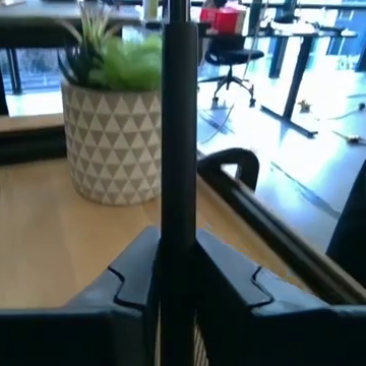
Q1. fingers to the thin black pen near column 178, row 153 how far
[millimetres]
A1. 34 mm

